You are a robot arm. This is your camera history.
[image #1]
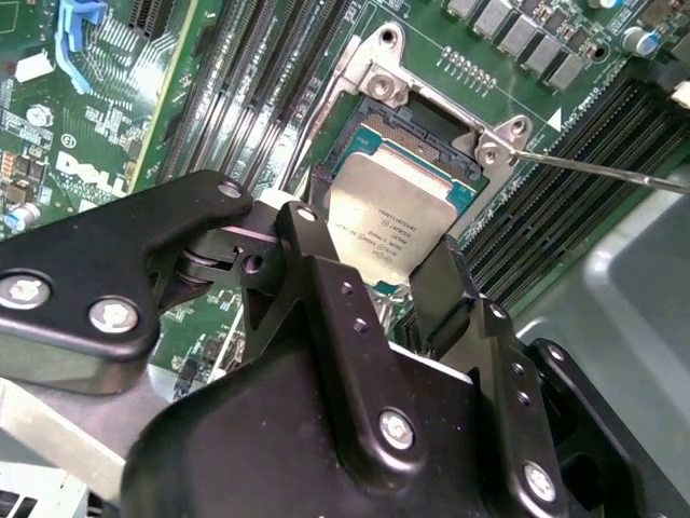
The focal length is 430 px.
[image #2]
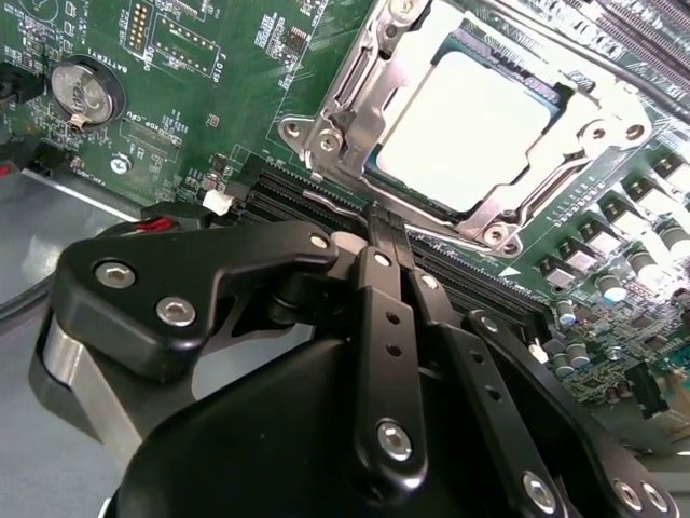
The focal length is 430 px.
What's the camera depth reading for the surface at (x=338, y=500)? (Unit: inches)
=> 2.3 inches
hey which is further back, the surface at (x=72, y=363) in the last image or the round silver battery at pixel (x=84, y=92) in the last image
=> The round silver battery at pixel (x=84, y=92) in the last image
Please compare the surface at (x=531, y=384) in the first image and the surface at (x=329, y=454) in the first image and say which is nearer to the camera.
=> The surface at (x=329, y=454) in the first image
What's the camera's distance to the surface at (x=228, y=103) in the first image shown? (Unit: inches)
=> 5.7 inches
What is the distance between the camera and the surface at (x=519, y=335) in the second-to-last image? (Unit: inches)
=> 7.8 inches
